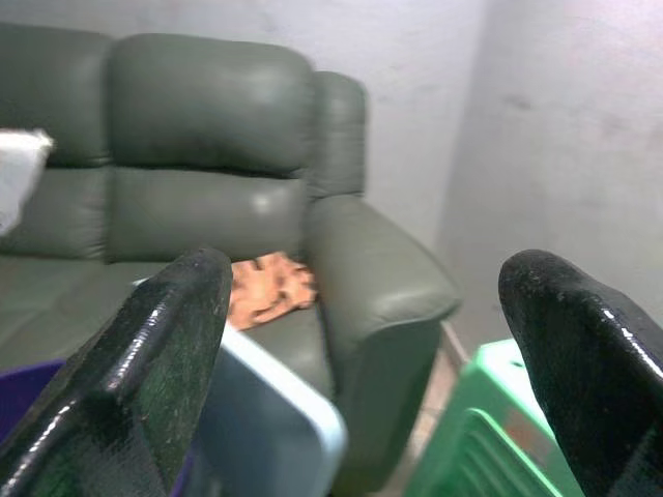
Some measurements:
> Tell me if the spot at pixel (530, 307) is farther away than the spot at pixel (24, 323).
no
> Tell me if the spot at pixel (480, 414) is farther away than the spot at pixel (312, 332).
no
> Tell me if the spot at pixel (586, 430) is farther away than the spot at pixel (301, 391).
no
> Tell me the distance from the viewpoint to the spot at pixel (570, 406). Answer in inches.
around 2.9 inches
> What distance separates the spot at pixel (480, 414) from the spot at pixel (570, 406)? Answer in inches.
around 20.3 inches
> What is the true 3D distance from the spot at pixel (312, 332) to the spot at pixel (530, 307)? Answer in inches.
around 29.6 inches
